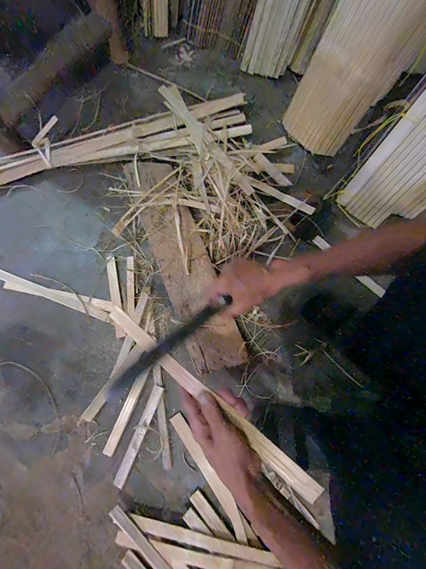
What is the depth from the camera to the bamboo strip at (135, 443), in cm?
51.5
